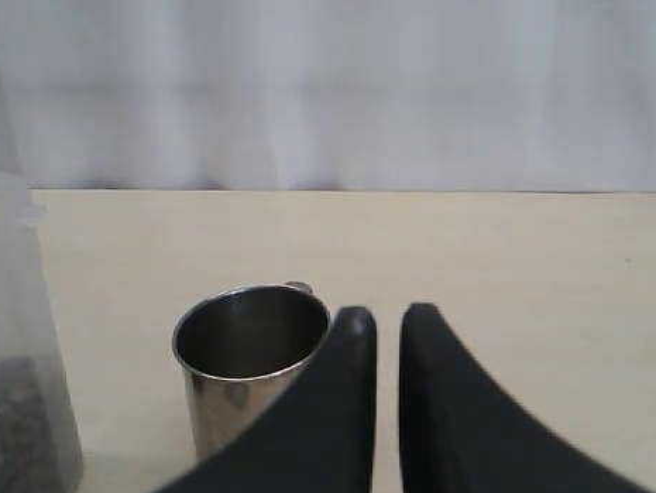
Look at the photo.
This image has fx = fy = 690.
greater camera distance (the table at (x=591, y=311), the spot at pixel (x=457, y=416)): The table at (x=591, y=311)
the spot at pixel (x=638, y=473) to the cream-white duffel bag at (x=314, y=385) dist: Not in the image
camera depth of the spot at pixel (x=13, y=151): 78 cm
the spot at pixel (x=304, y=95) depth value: 72 cm
